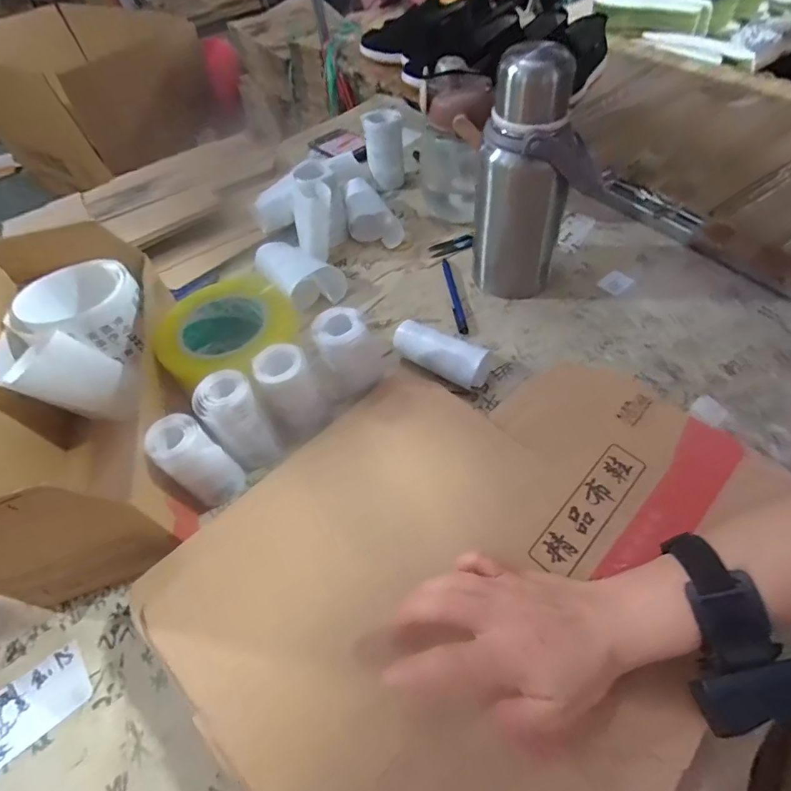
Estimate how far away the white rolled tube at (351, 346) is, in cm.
43.7
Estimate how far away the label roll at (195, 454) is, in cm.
38.6
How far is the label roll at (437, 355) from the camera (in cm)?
48.1
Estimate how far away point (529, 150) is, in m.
0.45
